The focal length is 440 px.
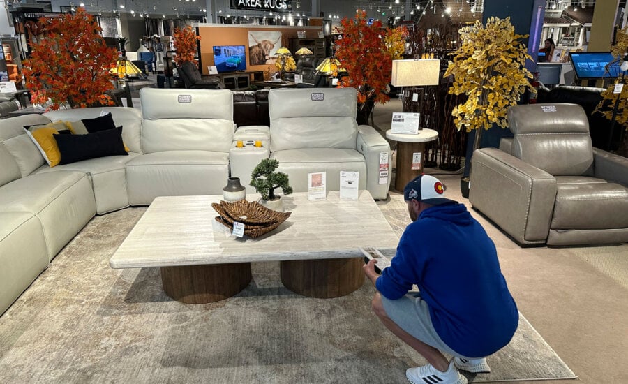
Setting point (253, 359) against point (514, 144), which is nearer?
point (253, 359)

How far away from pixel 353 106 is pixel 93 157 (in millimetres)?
2400

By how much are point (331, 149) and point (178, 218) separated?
74.0 inches

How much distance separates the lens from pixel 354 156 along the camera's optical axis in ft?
13.0

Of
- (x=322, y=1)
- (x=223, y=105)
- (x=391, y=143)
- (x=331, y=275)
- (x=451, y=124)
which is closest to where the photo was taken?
(x=331, y=275)

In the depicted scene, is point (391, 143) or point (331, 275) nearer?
point (331, 275)

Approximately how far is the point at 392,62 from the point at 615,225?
2460mm

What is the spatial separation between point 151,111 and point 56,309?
7.42ft

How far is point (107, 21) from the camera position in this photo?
1597cm

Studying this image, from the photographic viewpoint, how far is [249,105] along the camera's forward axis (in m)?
5.45

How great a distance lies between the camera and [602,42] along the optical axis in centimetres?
792

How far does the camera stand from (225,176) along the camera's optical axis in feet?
12.6

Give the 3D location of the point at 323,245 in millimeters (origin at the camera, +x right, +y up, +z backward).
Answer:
(49, -276, -2299)

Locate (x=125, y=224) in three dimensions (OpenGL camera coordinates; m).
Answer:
(-1.54, -0.27, -3.63)

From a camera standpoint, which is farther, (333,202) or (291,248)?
(333,202)

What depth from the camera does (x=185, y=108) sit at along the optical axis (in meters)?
4.25

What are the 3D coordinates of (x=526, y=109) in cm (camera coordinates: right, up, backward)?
(173, 67, -361)

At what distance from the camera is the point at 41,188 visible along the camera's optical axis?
10.2ft

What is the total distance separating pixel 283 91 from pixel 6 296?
9.19ft

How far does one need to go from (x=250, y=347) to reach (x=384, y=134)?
5.43 metres

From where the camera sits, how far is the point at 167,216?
2.71m

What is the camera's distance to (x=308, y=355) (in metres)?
2.12

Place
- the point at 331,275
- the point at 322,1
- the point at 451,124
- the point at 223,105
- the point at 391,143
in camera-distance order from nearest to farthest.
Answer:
the point at 331,275, the point at 223,105, the point at 451,124, the point at 391,143, the point at 322,1
